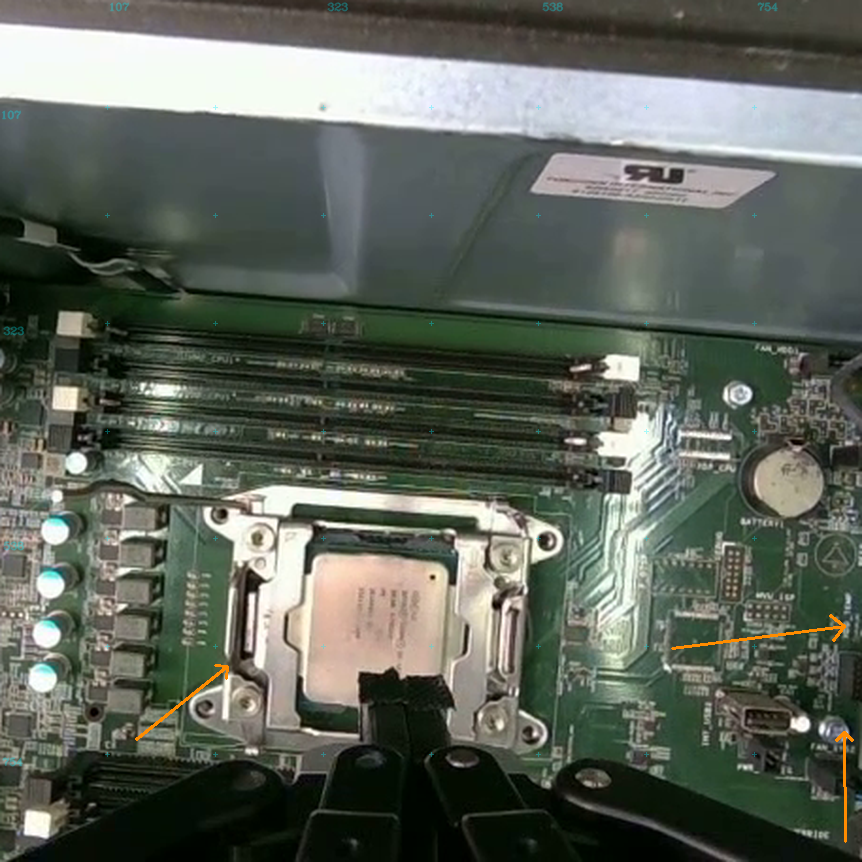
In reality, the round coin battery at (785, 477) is 0.9 in wide.
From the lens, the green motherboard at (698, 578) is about 8.5 in away.
